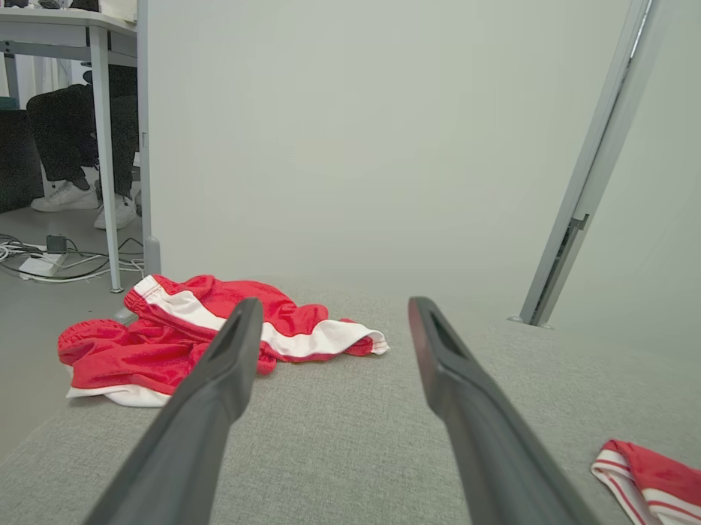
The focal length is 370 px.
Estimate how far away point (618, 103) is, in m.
0.68
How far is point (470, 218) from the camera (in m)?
0.82
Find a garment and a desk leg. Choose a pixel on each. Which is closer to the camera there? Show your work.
Garment: pixel (130, 361), depth ≈ 30.6 cm
Desk leg: pixel (97, 34), depth ≈ 96.2 cm
Depths: 30.6 < 96.2
Answer: garment
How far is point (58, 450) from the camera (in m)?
0.25
